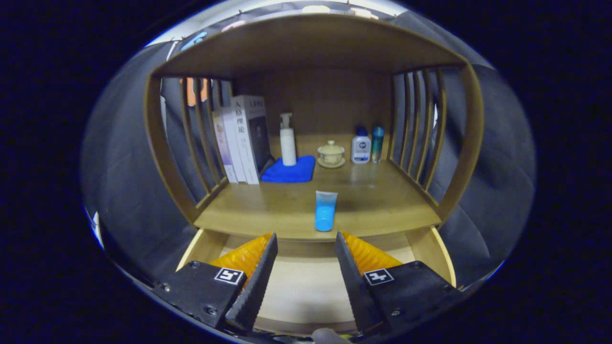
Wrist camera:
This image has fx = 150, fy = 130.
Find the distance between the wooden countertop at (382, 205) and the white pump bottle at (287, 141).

34.1 cm

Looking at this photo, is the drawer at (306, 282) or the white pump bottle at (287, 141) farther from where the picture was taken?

The white pump bottle

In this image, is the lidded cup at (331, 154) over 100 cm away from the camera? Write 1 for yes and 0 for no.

0

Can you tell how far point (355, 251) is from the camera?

10.6 cm

